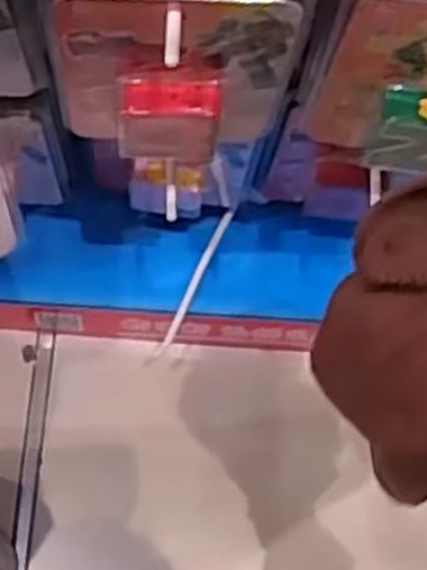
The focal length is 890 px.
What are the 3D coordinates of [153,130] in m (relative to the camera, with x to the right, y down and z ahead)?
(-0.033, -0.082, 0.485)

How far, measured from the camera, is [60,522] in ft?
2.406

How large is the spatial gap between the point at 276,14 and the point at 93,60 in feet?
0.306

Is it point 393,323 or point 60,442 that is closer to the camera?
point 393,323

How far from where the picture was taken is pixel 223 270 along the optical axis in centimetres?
73.3

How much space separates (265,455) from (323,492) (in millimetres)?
56

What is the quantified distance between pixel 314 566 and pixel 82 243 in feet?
1.083

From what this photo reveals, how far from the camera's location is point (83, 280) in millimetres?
730

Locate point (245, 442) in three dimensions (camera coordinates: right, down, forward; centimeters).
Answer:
(2.7, 13.5, 76.5)

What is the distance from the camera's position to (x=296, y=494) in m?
0.753

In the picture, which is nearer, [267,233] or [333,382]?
[333,382]

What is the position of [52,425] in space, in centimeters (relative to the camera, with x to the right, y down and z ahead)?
(-14.0, 12.2, 75.8)

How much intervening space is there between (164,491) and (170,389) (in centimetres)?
8.8

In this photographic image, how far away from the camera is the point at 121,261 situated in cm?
73.8

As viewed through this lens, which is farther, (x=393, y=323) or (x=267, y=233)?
(x=267, y=233)

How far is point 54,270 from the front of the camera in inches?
28.86

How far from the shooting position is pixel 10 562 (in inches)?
28.22

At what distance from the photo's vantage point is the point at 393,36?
43.0 centimetres

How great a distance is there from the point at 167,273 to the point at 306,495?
0.219 meters

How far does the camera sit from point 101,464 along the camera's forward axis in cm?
75.3

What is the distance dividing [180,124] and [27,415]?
37.0 cm
